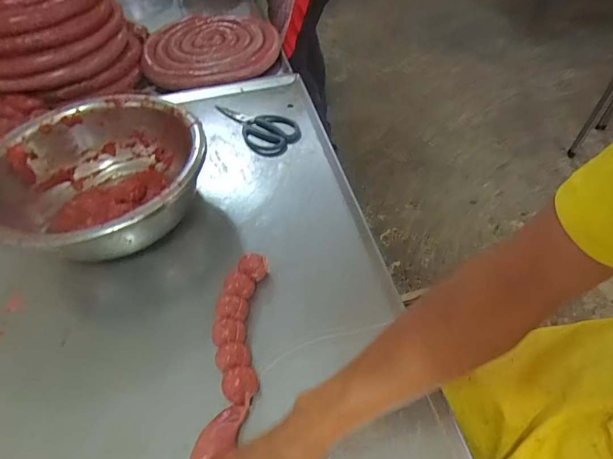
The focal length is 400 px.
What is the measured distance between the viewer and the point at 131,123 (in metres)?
0.69

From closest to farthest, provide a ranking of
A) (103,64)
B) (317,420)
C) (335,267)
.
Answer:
(317,420)
(335,267)
(103,64)

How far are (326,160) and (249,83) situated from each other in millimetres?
276

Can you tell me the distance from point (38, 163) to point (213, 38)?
47.0cm

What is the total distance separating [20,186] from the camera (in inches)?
24.67

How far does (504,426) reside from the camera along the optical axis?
1.373 feet

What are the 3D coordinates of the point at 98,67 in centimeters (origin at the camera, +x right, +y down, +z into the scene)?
(-38.6, -30.7, 83.4)

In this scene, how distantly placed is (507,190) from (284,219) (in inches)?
52.90

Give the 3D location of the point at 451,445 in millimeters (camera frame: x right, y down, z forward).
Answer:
(150, 223, 395)

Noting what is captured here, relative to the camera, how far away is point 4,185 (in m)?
0.60

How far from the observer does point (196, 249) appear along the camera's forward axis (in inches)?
26.08

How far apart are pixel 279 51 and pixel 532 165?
1.37 meters

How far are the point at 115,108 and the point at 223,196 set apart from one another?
8.28 inches

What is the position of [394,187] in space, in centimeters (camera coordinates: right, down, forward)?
(45.7, -21.4, 200.2)

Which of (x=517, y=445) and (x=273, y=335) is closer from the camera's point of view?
(x=517, y=445)

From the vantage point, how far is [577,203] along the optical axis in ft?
0.81

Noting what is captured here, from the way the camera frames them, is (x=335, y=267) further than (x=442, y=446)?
Yes

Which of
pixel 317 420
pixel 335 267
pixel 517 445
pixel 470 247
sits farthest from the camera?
pixel 470 247

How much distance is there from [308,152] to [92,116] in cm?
34.2

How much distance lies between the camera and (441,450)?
39.6 centimetres

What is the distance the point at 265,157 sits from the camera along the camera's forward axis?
0.72 m

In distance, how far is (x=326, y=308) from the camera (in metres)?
0.74

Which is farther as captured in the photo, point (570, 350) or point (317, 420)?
point (570, 350)
